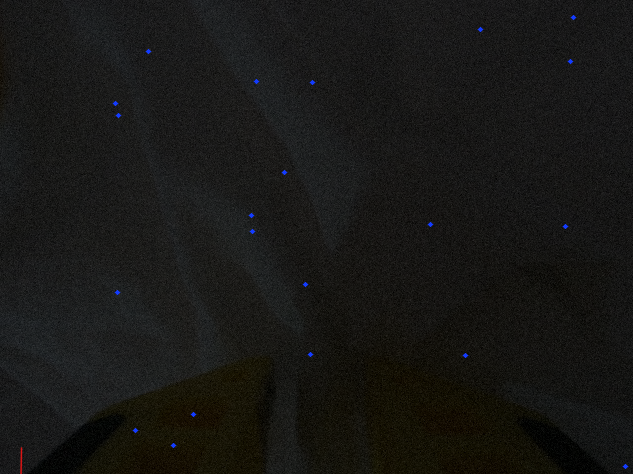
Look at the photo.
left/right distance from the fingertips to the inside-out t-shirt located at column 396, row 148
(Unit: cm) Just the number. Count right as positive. 1.7
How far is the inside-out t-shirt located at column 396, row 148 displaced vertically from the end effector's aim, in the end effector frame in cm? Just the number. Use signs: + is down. -5.1
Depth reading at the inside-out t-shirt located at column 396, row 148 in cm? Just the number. 8.6
